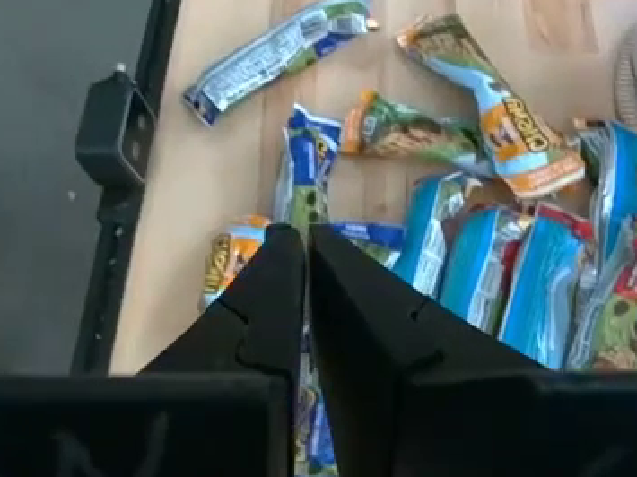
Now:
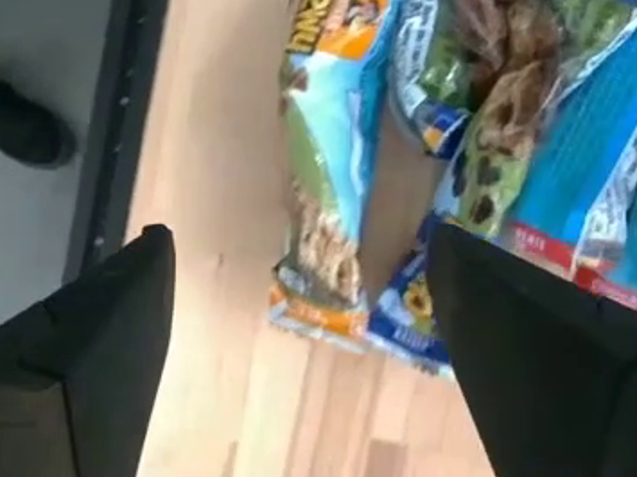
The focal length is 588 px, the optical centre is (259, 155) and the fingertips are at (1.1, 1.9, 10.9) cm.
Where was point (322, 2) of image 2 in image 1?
[221, 262]
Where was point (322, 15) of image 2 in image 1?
[221, 269]
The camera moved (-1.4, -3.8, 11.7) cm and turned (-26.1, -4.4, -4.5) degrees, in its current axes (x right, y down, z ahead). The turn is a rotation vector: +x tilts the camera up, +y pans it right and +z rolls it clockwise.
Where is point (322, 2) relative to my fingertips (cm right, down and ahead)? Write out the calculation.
Match in image 1: (221, 262)
Lens distortion: small
With the camera's turn undone = (221, 262) rotated by (26.1, 4.4, 4.5) degrees = (269, -13)
Parallax in x = 269 − 322 = -53 px
Pixels from centre = 269 − 259 = 10 px
Depth = (focal length × move right − pixels from centre × move ahead) / parallax = (588 × (-1.4) − 10 × 11.7) / (-53) = (-823.2 − 117) / (-53) = -940.2 / (-53) = 17.7 cm
Right of the camera = (x − centre x) × depth / focal length = (322 − 259) × 17.7 / 588 = 1.9 cm
Down from the camera = (y − centre y) × depth / focal length = (2 − 155) × 17.7 / 588 = -4.6 cm
Offset = (right, down, depth) − fingertips = (1.9, -4.6, 17.7) − (1.1, 1.9, 10.9) = (0.8, -6.5, 6.8) cm
Between the fingers? no
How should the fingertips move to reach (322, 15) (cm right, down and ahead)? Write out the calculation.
Match in image 1: (221, 269)
Lens distortion: small
With the camera's turn undone = (221, 269) rotated by (26.1, 4.4, 4.5) degrees = (269, -5)
Parallax in x = 269 − 322 = -53 px
Pixels from centre = 269 − 259 = 10 px
Depth = (focal length × move right − pixels from centre × move ahead) / parallax = (588 × (-1.4) − 10 × 11.7) / (-53) = (-823.2 − 117) / (-53) = -940.2 / (-53) = 17.7 cm
Right of the camera = (x − centre x) × depth / focal length = (322 − 259) × 17.7 / 588 = 1.9 cm
Down from the camera = (y − centre y) × depth / focal length = (15 − 155) × 17.7 / 588 = -4.2 cm
Offset = (right, down, depth) − fingertips = (1.9, -4.2, 17.7) − (1.1, 1.9, 10.9) = (0.8, -6.1, 6.8) cm
Between the fingers? no
